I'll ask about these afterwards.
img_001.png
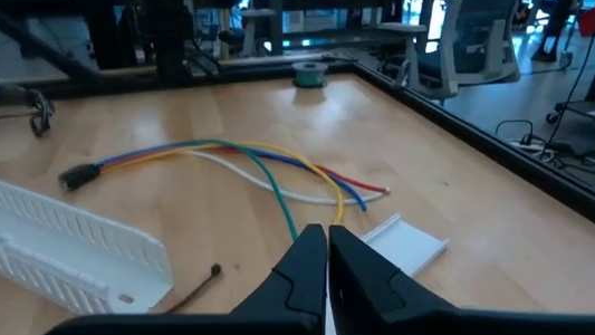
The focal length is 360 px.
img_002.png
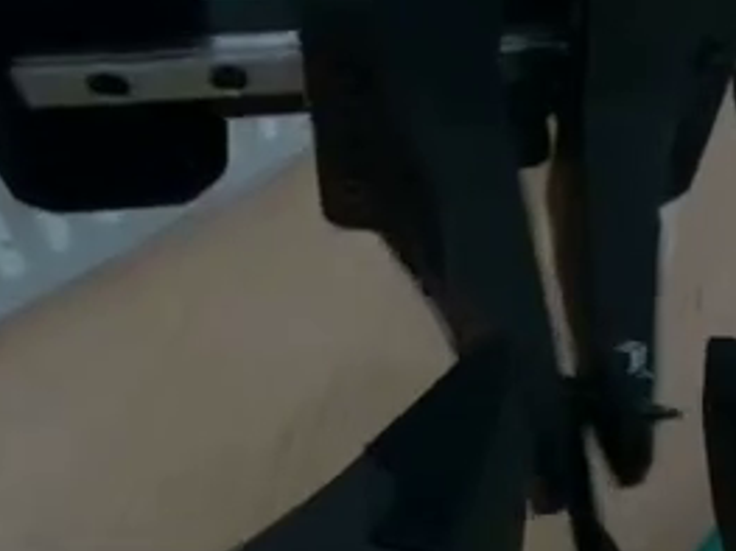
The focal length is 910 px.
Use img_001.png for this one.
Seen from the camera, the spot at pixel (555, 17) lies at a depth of 387 cm.
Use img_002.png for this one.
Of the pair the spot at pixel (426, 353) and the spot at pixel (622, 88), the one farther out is the spot at pixel (426, 353).
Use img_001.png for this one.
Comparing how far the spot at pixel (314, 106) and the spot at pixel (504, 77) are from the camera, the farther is the spot at pixel (504, 77).
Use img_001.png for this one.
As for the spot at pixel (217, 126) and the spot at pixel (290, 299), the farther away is the spot at pixel (217, 126).
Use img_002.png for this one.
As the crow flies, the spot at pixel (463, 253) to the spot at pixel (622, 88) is 4 cm.
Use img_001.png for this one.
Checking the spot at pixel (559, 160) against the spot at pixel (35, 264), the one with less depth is the spot at pixel (35, 264).
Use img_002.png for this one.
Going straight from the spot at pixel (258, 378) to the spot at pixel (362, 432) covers 3 cm.
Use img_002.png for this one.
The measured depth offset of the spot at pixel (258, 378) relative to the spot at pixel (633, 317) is 12 cm.
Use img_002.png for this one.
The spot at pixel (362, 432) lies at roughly 24 cm from the camera.
